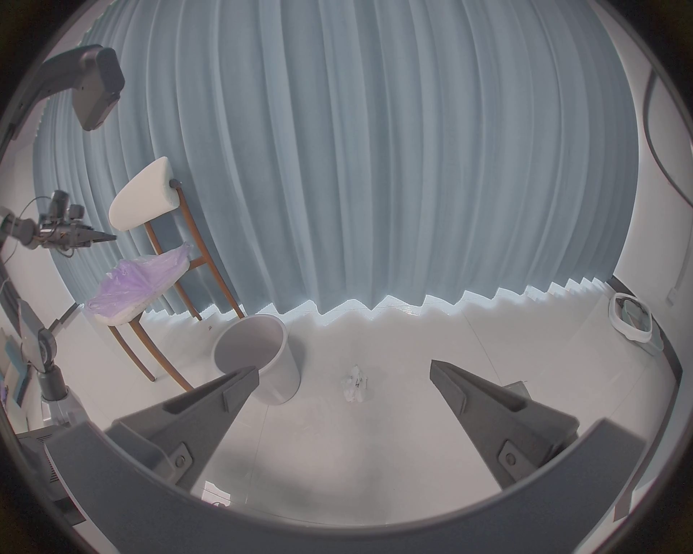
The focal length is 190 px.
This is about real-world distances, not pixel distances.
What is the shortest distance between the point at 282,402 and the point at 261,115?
3.039 ft

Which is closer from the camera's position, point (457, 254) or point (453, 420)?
point (453, 420)

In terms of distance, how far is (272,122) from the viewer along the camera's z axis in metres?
0.468

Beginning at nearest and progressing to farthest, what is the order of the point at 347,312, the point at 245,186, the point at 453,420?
the point at 453,420
the point at 245,186
the point at 347,312

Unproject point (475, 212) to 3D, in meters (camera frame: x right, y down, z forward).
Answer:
(0.491, -0.251, 0.605)

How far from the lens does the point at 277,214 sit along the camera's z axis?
2.129 ft

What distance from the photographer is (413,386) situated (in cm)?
54.7

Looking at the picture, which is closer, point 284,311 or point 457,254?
point 457,254

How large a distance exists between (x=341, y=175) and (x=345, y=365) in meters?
0.649

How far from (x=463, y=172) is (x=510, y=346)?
70.8cm

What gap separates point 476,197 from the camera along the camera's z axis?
57.4cm

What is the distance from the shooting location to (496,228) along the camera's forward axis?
0.643 m

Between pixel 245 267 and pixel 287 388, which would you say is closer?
pixel 287 388

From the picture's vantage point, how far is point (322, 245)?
0.722m

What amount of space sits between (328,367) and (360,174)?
2.174 feet

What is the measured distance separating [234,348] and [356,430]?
47.5 centimetres

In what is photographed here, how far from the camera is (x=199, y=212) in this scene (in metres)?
0.569

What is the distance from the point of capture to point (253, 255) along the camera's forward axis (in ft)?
2.384

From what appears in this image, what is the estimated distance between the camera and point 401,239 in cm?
68.4

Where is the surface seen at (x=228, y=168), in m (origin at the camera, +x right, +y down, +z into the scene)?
(-0.409, -0.379, 0.529)

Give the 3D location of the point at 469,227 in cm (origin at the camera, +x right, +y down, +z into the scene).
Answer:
(48.4, -20.0, 64.2)

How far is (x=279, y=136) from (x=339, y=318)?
74.5 centimetres

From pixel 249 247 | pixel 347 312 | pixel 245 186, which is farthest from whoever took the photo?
pixel 347 312
